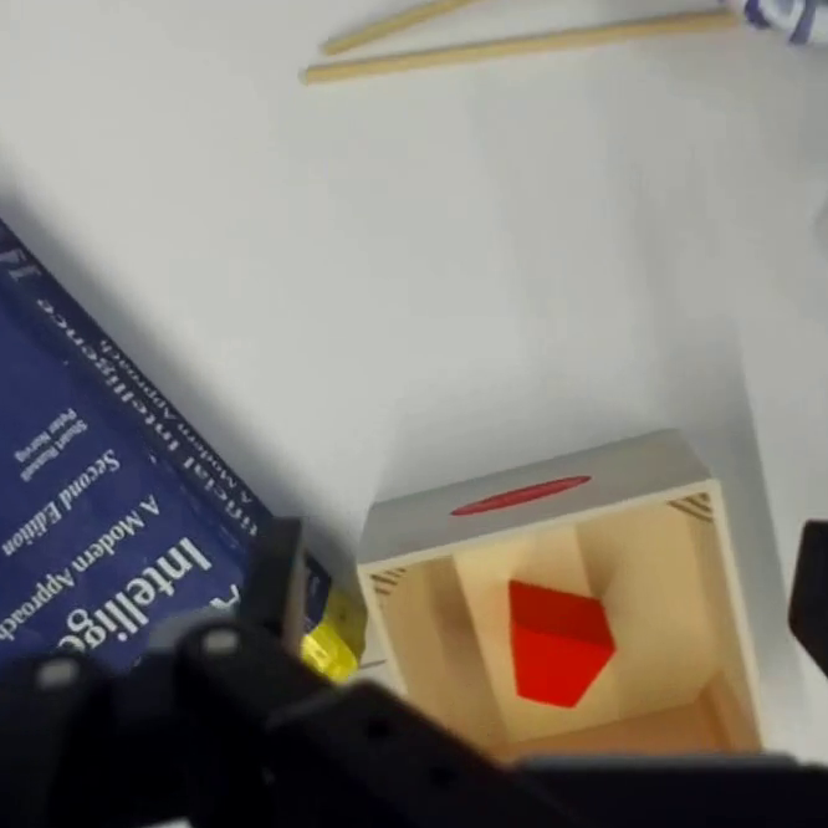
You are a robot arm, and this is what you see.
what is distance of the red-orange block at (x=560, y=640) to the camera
374 mm

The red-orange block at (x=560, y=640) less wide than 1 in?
No

